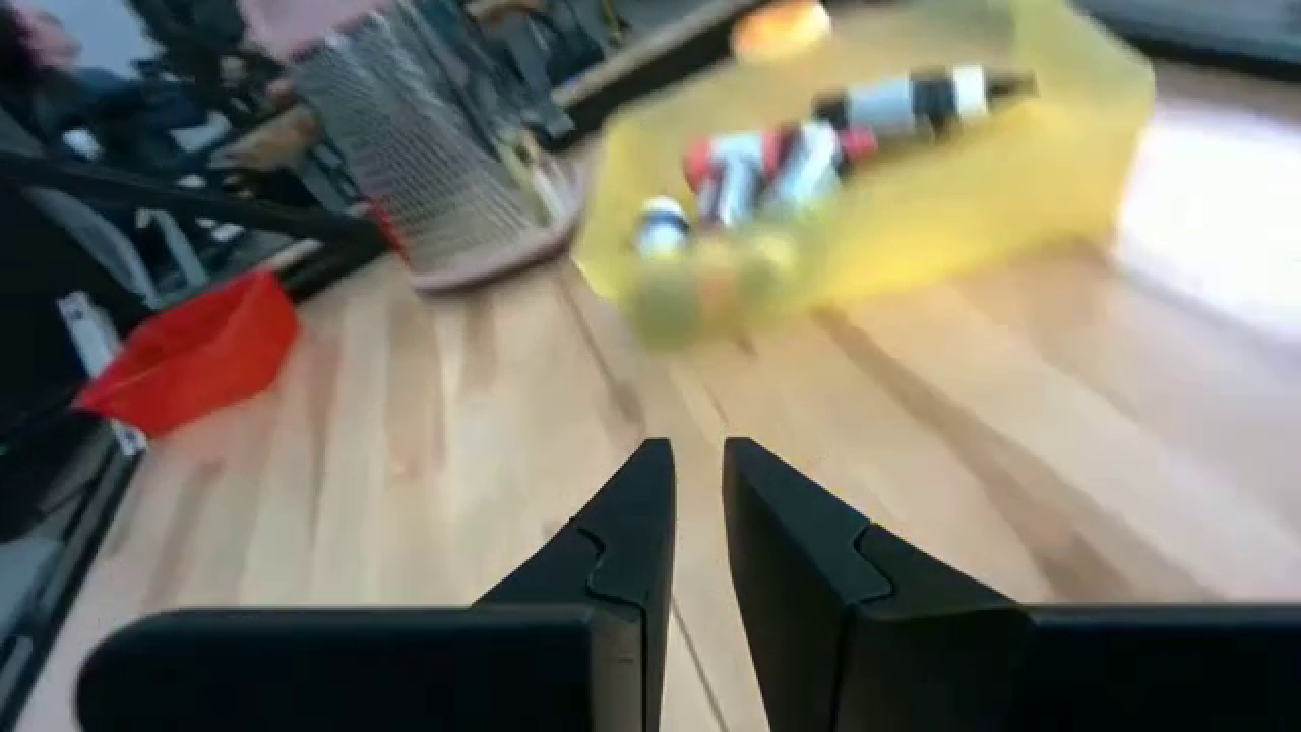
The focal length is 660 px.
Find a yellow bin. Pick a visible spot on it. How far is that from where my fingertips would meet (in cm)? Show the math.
Where the fingertips would meet: at (709, 474), depth ≈ 10.9 cm
Yellow bin: at (942, 206), depth ≈ 29.1 cm
Ahead = object depth - fingertip depth = 29.1 - 10.9 = 18.2 cm
Right of the fingertips ≈ 12.1 cm
Down from the fingertips ≈ -8.7 cm
Straight-line distance = √(ahead² + right² + down²) = √(18.2² + 12.1² + (-8.7)²) = 23.5 cm
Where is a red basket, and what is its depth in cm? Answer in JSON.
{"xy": [200, 356], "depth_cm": 50.1}
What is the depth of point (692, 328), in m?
0.35
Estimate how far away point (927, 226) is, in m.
0.30
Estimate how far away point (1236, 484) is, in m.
0.20
